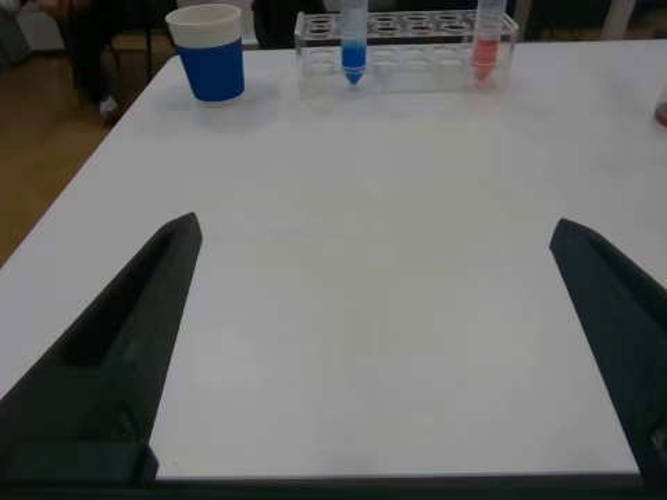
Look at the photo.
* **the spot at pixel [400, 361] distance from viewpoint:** 257 mm.
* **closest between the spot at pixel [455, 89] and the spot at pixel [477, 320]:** The spot at pixel [477, 320].
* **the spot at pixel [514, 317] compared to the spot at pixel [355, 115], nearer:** The spot at pixel [514, 317].
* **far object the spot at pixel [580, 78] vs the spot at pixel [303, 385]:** The spot at pixel [580, 78].
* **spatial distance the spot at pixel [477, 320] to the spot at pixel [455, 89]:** 337 mm.
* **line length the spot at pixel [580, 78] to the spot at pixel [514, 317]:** 404 mm.
